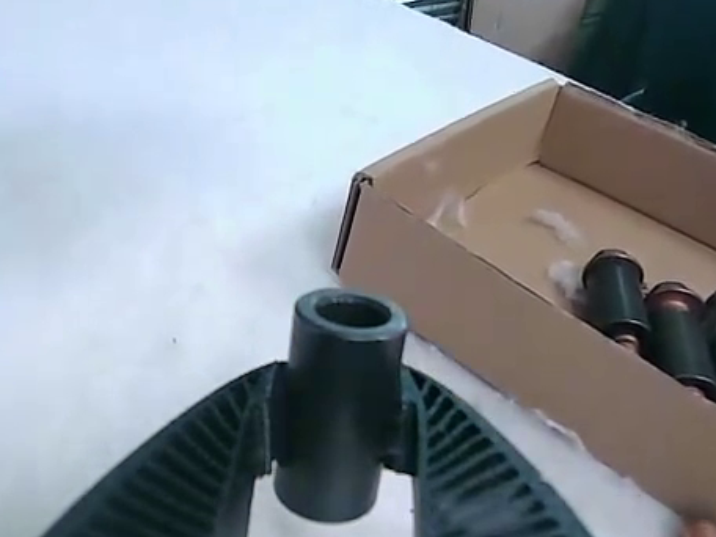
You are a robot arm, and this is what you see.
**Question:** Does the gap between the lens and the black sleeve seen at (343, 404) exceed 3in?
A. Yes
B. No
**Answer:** A

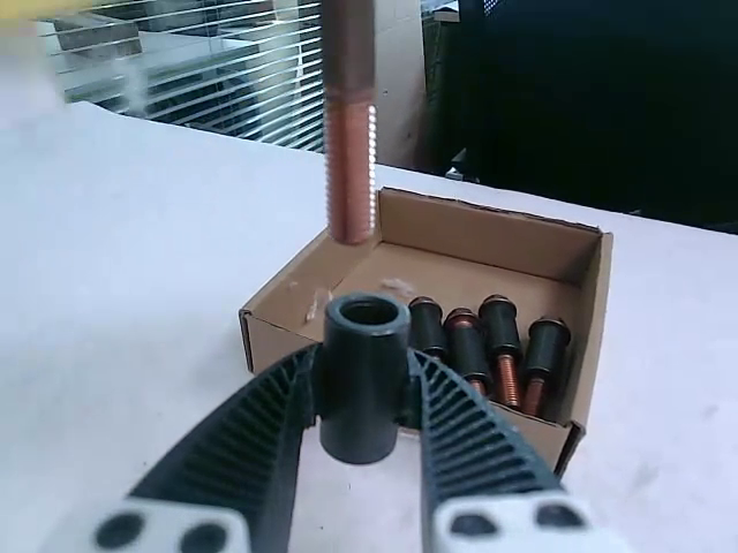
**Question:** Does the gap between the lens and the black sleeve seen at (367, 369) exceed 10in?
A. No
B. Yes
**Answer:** A

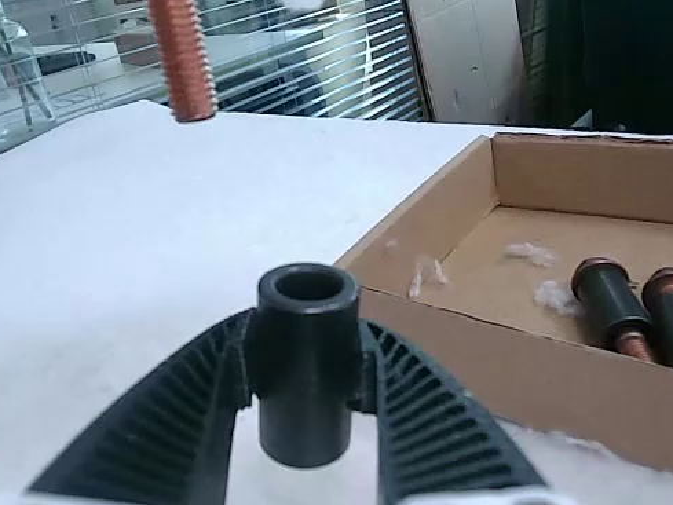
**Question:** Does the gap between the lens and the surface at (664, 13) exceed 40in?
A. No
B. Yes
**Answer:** A

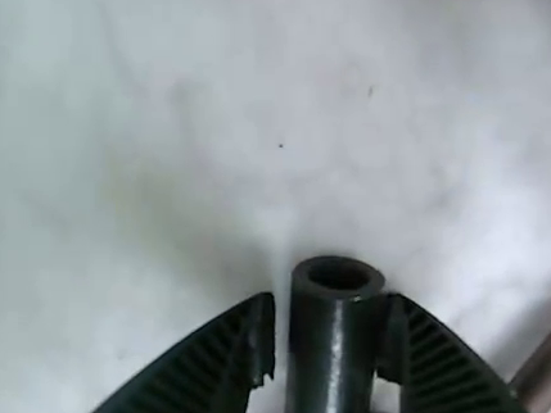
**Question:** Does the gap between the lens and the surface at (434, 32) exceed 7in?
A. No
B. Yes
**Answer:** A

